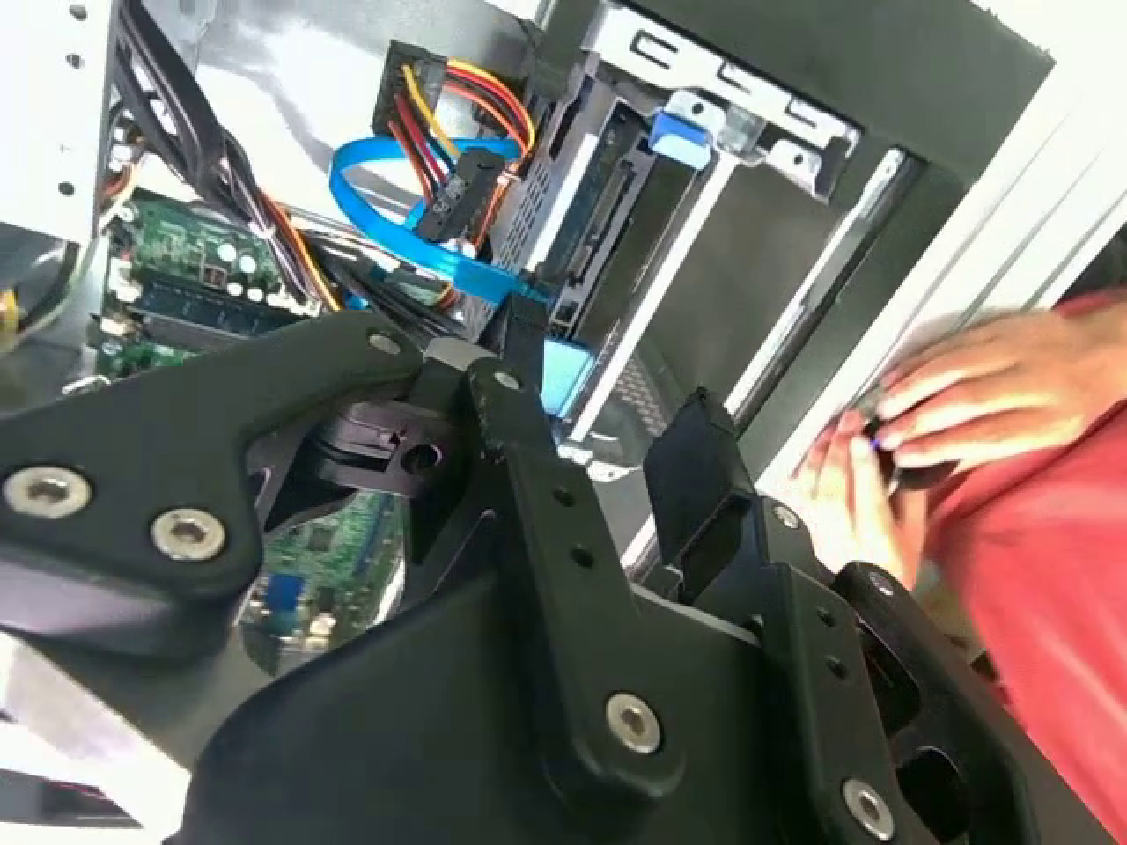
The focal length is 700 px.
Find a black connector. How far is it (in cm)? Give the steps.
Position in the image: (464, 198)
Opposite edges: (435, 242), (490, 154)
Apparent size = √((490 − 435)² + (242 − 154)²) = 104 px
True size ≈ 2.4 cm
Depth = focal length × true size ÷ apparent size = 700 × 2.4 ÷ 104 = 16.2 cm
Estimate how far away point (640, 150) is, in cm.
19.8
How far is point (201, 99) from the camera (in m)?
0.199
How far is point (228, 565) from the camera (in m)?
0.062
